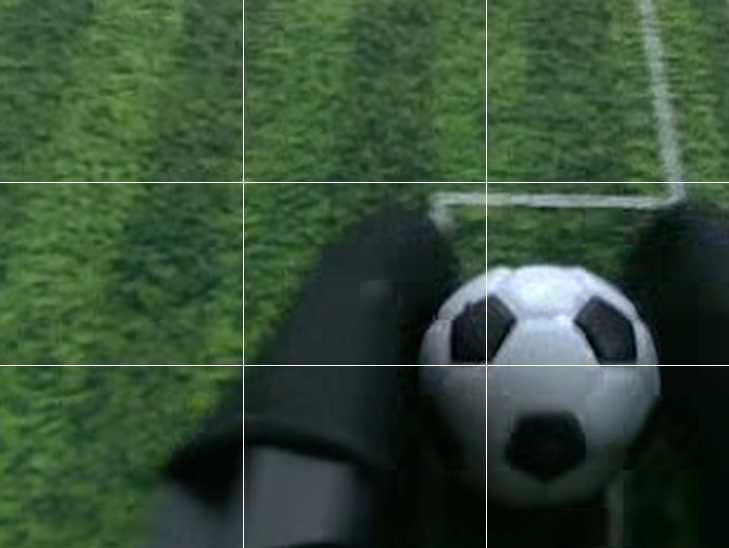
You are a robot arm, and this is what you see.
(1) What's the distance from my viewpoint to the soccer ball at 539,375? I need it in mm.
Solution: 78mm.
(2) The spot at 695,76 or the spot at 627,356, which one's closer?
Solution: The spot at 627,356.
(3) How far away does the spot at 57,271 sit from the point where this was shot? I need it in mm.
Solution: 110mm.
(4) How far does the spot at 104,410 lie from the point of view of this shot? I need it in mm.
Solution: 101mm.
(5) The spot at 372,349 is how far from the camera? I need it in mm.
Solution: 72mm.
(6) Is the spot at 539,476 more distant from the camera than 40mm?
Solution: Yep.
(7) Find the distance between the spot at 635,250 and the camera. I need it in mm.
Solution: 96mm.
